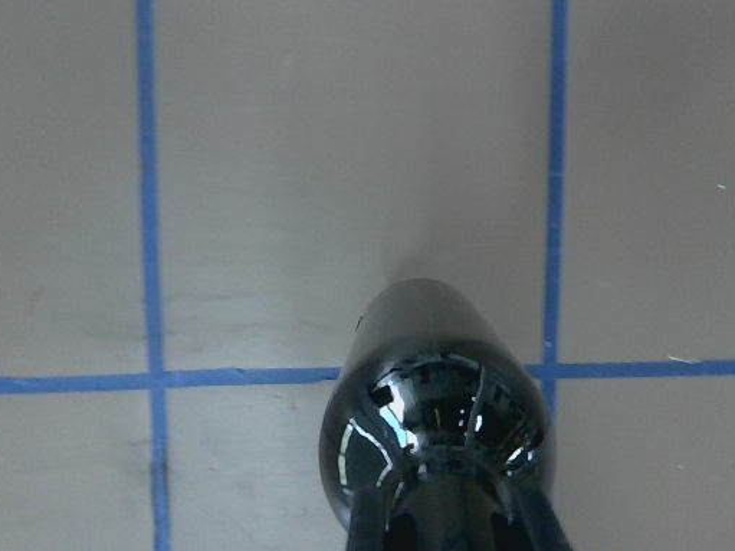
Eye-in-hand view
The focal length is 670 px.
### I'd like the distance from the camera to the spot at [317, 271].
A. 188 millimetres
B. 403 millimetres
B

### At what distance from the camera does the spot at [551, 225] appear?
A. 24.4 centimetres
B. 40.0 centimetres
B

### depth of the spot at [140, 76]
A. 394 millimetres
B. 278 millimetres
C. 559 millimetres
A

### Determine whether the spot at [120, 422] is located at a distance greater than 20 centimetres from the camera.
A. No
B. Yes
B

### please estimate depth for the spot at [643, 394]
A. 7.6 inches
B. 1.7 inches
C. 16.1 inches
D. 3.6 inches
C

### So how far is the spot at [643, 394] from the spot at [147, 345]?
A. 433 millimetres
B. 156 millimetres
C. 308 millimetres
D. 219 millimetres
C

